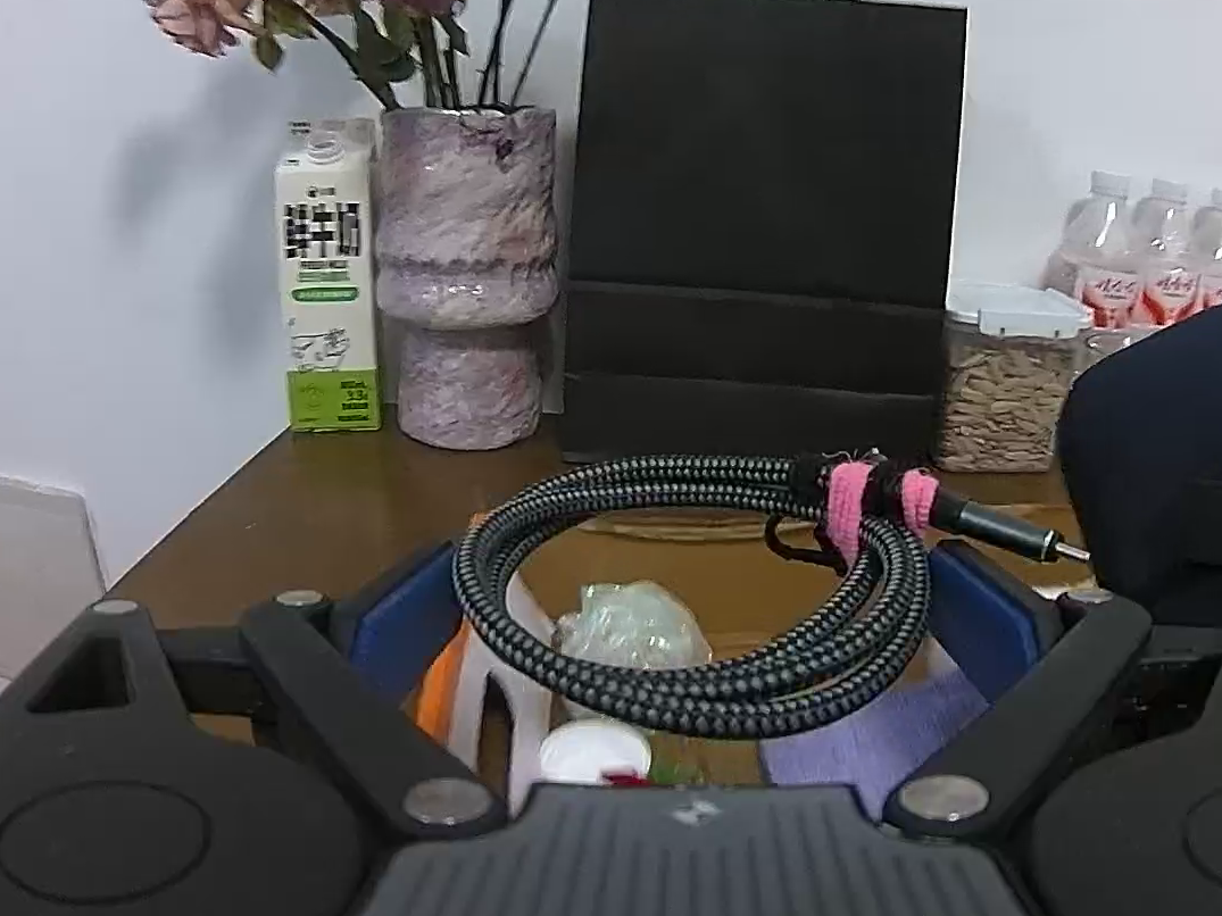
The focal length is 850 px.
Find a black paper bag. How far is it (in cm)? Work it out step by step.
Pixel: (764, 180)
Endpoints: (576, 154), (954, 181)
Apparent span = √((954 - 576)² + (181 - 154)²) = 379 px
Actual span ≈ 25.2 cm
Distance = focal length × actual span / apparent span = 850 × 25.2 / 379 = 56.5 cm
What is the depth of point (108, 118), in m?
0.651
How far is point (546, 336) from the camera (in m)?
0.616
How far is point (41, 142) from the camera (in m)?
0.656
